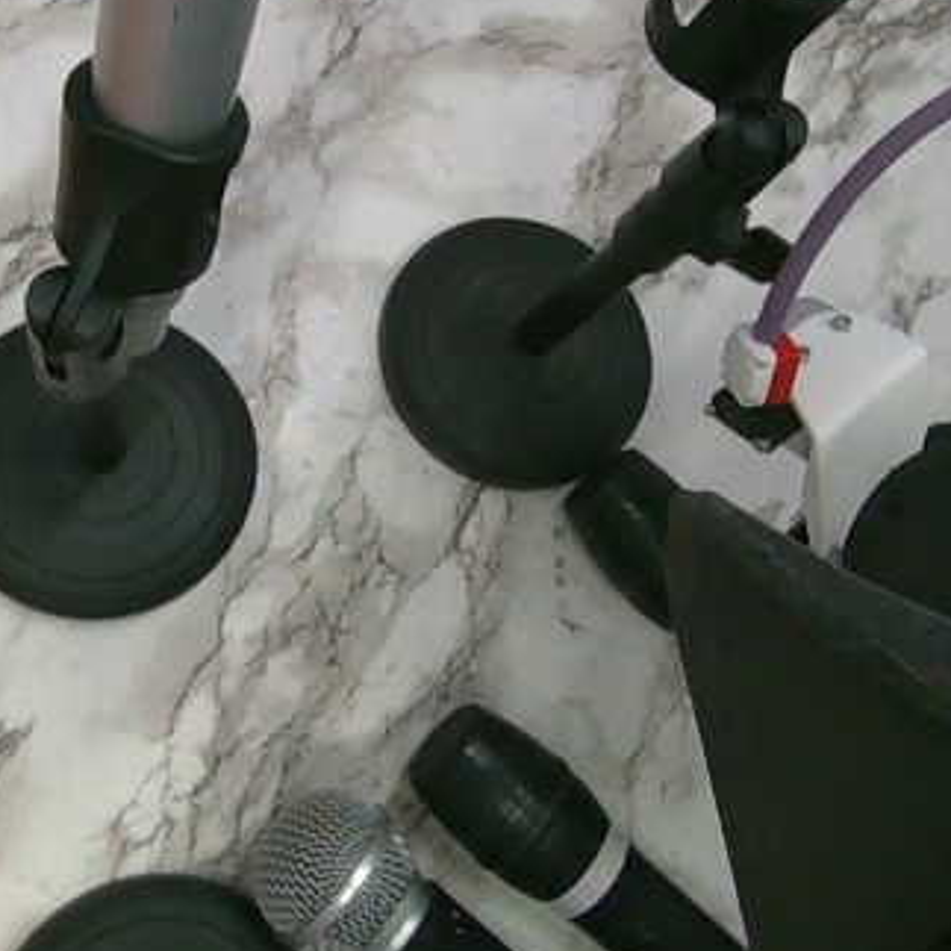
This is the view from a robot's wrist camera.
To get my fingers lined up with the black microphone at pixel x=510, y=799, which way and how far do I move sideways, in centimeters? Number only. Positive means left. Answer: -5.3
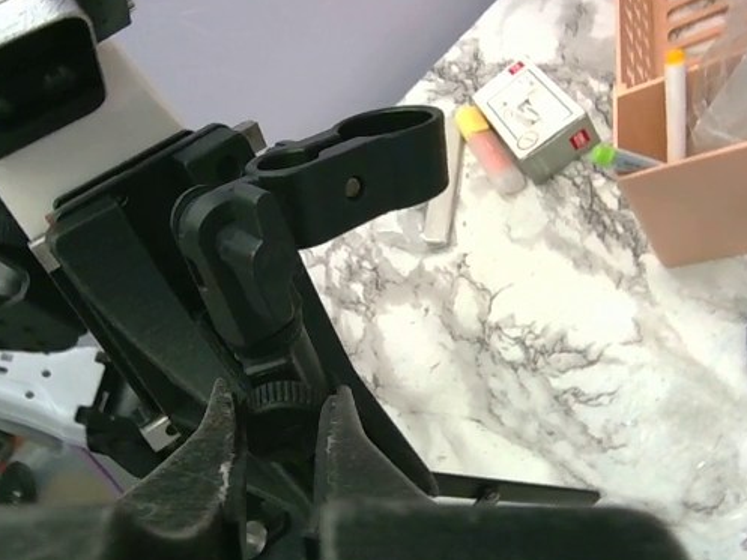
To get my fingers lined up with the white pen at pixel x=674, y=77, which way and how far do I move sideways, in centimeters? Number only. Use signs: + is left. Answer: -18.9
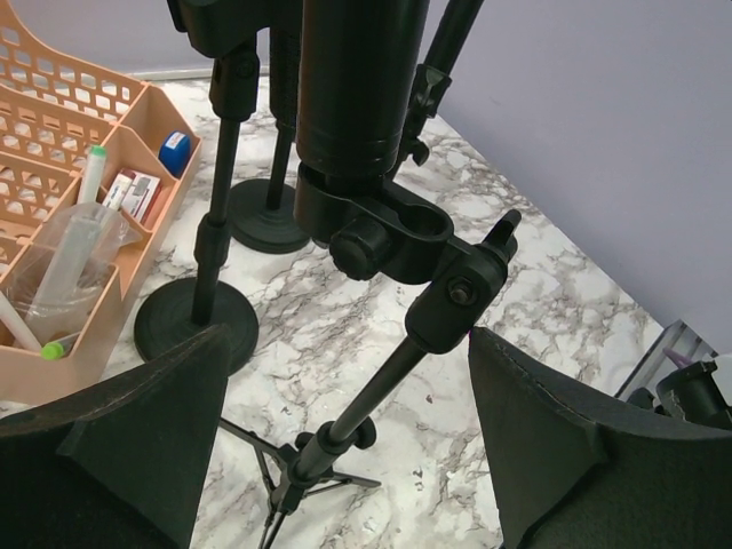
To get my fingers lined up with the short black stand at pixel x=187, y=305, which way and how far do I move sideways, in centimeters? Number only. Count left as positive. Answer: +16.3
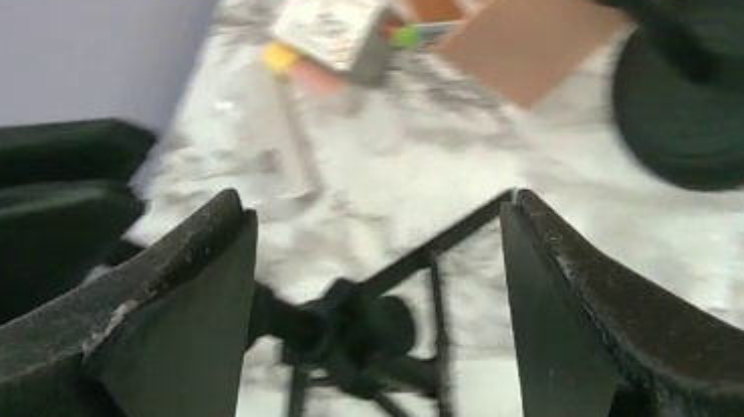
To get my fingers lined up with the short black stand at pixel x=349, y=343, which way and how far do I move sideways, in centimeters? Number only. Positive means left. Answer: +1.4
